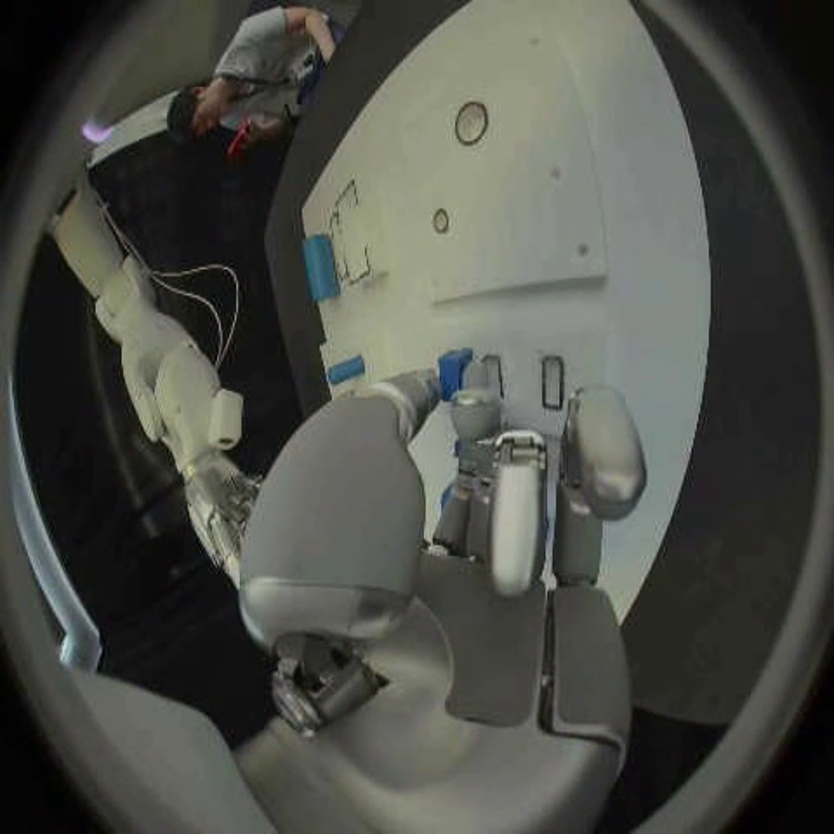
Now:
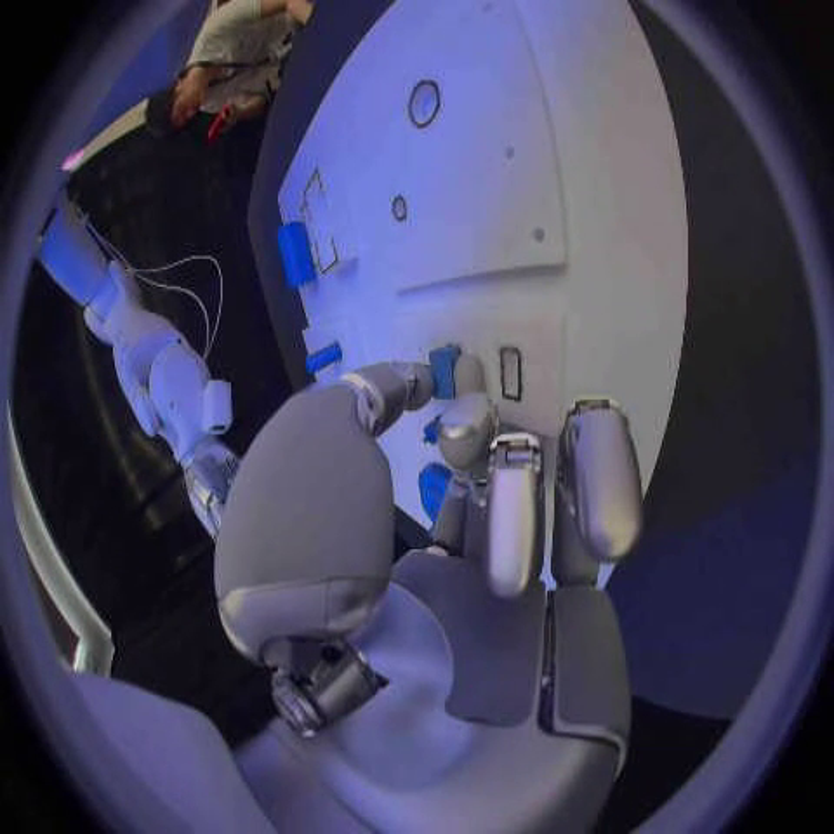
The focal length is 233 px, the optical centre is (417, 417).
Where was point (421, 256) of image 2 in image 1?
[461, 268]
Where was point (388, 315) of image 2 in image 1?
[419, 329]
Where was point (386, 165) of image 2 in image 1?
[427, 180]
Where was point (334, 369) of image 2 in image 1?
[354, 383]
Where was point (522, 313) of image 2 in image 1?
[563, 324]
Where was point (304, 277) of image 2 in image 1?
[328, 290]
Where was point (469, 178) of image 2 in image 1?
[515, 194]
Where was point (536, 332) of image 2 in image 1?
[577, 343]
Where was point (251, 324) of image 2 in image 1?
[263, 339]
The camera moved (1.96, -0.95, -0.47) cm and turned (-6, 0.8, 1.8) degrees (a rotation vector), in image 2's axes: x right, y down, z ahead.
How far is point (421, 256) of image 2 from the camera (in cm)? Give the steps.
Match in image 1: (461, 268)
Lens distortion: too large to triangulate
Depth ~ 12.2 cm
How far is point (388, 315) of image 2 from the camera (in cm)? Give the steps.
Match in image 1: (419, 329)
Lens distortion: too large to triangulate
Depth ~ 17.2 cm
